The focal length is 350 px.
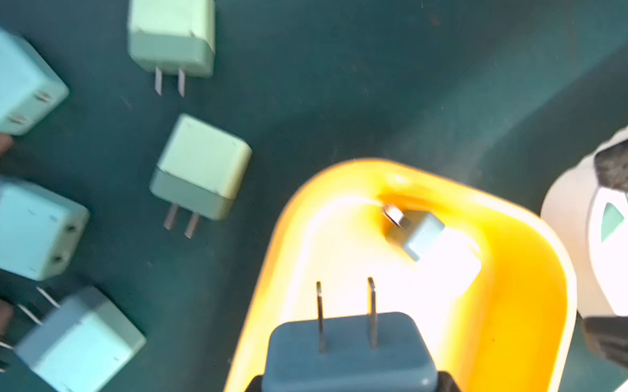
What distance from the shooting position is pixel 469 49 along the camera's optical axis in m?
0.23

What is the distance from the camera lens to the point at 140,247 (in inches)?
9.16

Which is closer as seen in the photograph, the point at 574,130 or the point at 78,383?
the point at 78,383

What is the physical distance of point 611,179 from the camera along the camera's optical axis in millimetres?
122

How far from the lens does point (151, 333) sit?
23.6 cm

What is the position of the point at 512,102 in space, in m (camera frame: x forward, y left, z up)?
(0.229, -0.139, 0.061)

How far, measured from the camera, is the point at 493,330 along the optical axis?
0.22m

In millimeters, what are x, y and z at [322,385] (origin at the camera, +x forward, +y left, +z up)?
(80, -2, -38)

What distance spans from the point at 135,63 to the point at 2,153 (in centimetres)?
9.0

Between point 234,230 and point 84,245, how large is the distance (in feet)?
0.29

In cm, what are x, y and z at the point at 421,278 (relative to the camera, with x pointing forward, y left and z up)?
(23.3, -7.3, -5.2)

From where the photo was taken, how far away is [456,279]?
0.20 m

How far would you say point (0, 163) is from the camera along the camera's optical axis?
0.23 m

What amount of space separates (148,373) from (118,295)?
1.93 inches

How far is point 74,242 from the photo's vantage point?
0.743 ft

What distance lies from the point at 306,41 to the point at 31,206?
17.5 cm

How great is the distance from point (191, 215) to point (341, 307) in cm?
10.9

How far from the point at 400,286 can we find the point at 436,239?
0.05 meters

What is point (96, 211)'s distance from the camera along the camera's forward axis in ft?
0.76

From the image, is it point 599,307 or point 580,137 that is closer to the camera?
point 599,307
